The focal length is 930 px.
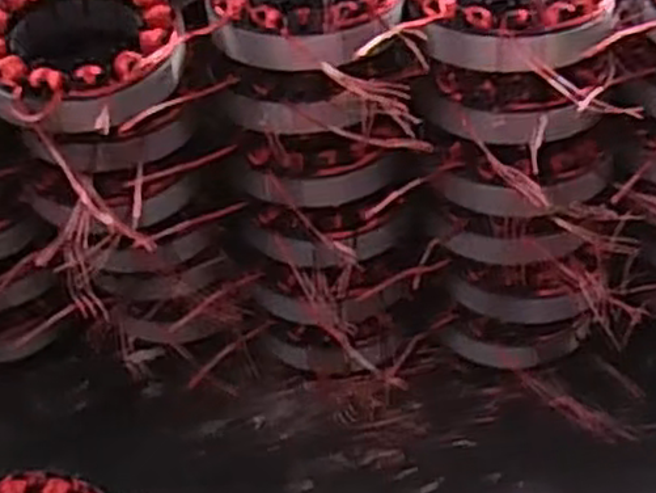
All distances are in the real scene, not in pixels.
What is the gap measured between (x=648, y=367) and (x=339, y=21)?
0.235m

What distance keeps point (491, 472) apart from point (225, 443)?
0.418 ft

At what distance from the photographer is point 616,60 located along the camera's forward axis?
16.27 inches

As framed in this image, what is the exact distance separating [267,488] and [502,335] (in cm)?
13.4

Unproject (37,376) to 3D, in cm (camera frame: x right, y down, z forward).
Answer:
(-15.1, 6.7, 48.7)

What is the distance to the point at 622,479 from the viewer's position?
43.3 centimetres

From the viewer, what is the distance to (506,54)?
1.226 feet

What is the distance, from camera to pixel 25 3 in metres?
0.399

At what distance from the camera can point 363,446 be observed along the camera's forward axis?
0.450 m

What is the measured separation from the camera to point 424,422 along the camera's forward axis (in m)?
0.457

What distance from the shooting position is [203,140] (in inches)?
16.79

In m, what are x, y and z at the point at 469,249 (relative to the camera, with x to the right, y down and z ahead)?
(0.066, 0.001, 0.436)

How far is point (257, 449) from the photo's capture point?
1.484 ft

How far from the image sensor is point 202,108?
0.422 metres

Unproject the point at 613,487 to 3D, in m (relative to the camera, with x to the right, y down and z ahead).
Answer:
(0.131, 0.110, 0.431)
